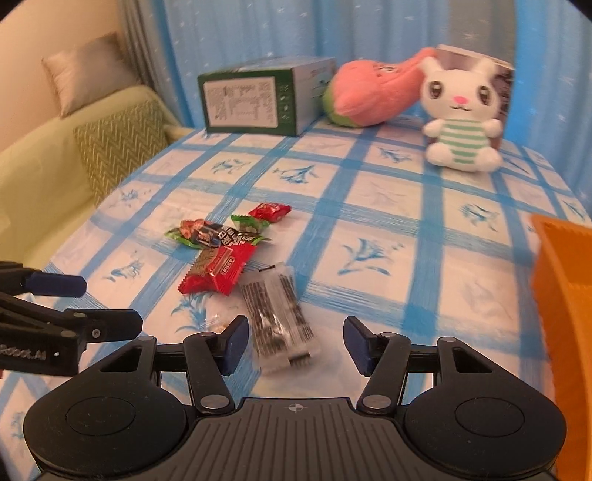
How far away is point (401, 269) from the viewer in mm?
243

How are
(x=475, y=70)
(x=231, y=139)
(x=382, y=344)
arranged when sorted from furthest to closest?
(x=231, y=139) > (x=475, y=70) > (x=382, y=344)

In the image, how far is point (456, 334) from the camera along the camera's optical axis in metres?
0.19

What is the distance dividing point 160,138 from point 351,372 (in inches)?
48.29

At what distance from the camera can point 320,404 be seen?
0.187 feet

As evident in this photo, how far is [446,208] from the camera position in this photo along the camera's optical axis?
0.30 meters

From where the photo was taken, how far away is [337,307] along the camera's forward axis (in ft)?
0.73

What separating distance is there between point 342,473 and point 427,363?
0.191 ft

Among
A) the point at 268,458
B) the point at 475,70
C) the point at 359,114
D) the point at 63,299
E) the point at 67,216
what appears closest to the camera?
the point at 268,458

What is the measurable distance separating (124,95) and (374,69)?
3.795 feet

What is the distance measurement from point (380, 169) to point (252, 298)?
0.26m

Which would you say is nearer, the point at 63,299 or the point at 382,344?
the point at 382,344

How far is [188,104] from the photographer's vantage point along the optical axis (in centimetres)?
113.0

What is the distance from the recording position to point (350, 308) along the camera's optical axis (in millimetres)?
221

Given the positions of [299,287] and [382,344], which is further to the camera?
[299,287]

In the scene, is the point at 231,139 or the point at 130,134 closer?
the point at 231,139

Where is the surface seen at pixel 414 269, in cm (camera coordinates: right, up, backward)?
(11.1, -1.2, -24.1)

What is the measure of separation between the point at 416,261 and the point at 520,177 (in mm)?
331

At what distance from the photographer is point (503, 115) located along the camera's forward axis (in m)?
0.31

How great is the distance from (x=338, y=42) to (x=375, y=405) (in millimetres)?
844

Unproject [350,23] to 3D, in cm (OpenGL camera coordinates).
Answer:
(14.7, 62.1, -53.2)

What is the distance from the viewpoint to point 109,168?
893mm

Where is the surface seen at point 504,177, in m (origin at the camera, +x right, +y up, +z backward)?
(0.344, 0.131, -0.348)
